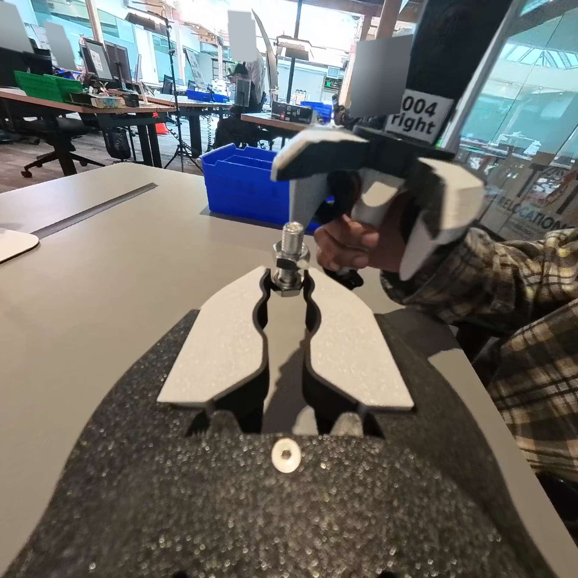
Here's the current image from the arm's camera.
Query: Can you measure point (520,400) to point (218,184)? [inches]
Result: It comes to 21.7 inches.
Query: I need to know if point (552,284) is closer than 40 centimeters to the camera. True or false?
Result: true
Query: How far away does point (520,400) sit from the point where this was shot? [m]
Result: About 0.274 meters from the camera.
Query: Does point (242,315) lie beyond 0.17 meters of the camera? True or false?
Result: false
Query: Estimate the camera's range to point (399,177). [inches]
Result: Depth: 6.6 inches.
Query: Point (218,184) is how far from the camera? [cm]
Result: It's about 46.8 centimeters away.
